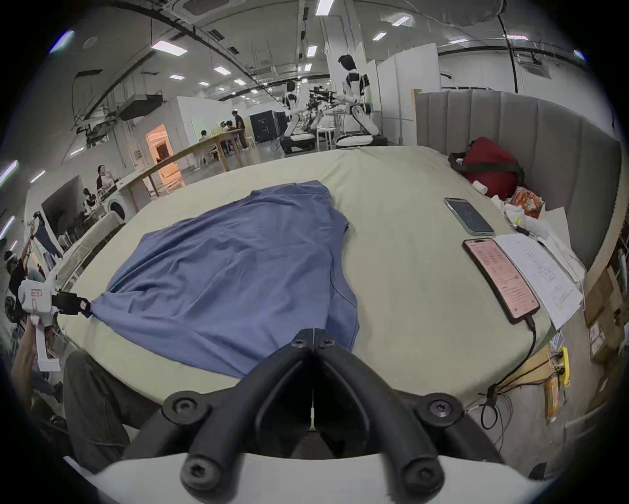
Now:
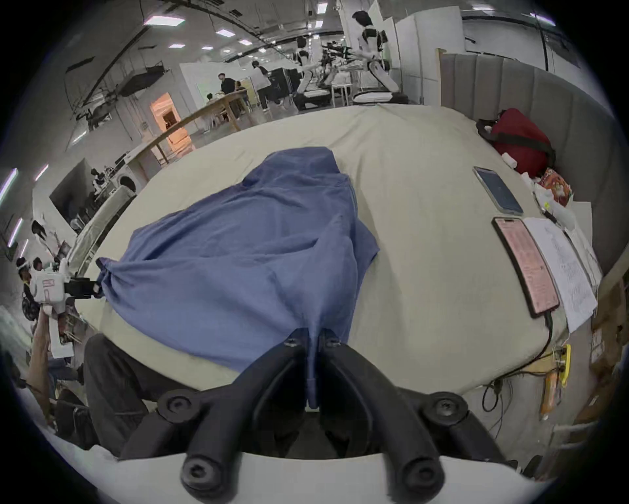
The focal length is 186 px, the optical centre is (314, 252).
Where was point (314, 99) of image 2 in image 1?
[300, 142]
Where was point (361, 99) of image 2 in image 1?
[343, 142]
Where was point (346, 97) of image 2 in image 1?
[329, 141]
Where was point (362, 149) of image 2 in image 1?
[341, 189]
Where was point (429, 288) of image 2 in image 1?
[405, 308]
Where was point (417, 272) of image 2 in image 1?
[393, 295]
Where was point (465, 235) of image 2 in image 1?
[438, 259]
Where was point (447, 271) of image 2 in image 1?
[421, 292]
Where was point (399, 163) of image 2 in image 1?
[375, 201]
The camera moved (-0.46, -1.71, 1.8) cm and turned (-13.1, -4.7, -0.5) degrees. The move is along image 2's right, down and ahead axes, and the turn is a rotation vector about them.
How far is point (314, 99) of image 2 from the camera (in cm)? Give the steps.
In image 1: (300, 142)
Lens distortion: too large to triangulate
Depth ≈ 269.4 cm
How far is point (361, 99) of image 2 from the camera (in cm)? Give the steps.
In image 1: (343, 142)
Lens distortion: too large to triangulate
Depth ≈ 173.6 cm
